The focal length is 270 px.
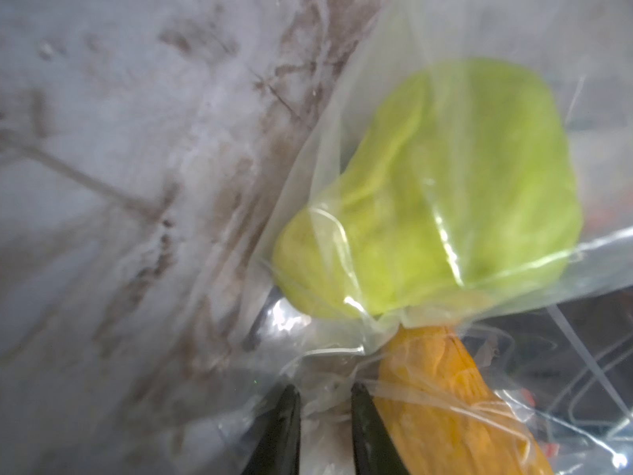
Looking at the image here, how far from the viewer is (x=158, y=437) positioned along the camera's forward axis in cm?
7.1

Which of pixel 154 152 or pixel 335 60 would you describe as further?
pixel 335 60

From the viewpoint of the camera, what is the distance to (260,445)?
68mm

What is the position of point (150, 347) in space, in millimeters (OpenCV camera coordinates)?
(-43, 27, 70)

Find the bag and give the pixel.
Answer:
(321, 357)

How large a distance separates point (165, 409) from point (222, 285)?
3.4 centimetres

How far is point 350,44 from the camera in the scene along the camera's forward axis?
111mm

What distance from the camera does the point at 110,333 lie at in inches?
2.56

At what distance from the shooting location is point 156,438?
7.1 centimetres

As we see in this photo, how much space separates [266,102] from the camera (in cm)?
8.8

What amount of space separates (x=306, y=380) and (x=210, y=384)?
35 mm

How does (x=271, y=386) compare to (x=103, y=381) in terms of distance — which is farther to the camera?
(x=271, y=386)

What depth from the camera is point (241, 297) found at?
8.4 centimetres

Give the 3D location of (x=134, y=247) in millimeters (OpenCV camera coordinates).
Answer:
(-45, 3, 68)

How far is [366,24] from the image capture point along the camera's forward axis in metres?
0.116

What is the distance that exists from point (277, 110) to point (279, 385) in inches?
3.48

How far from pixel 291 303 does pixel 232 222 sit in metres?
0.031
